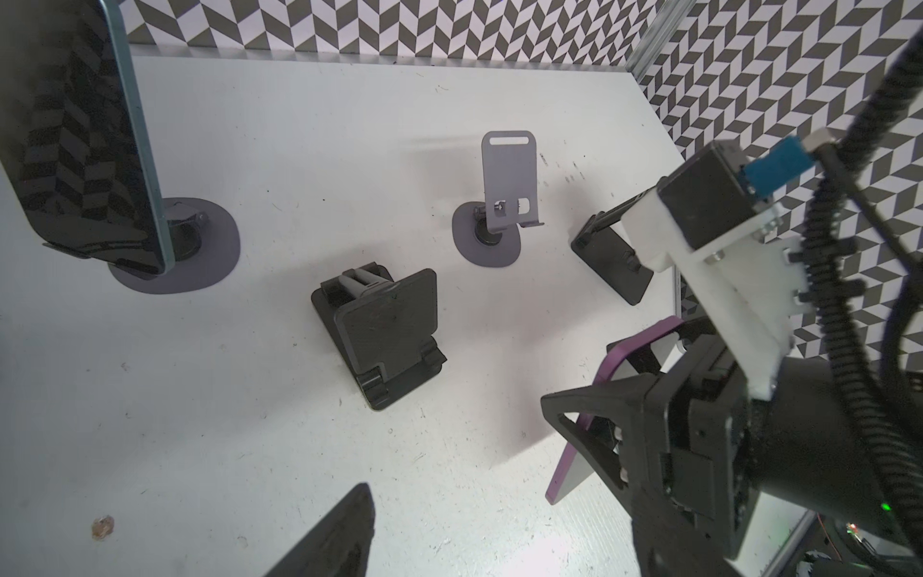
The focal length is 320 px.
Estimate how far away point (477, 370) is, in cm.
32.1
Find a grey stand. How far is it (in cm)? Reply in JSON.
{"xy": [203, 227], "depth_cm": 27.4}
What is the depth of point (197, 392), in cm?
23.8
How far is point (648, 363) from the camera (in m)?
0.186
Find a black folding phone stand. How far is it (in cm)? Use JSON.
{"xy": [376, 313], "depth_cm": 20.9}
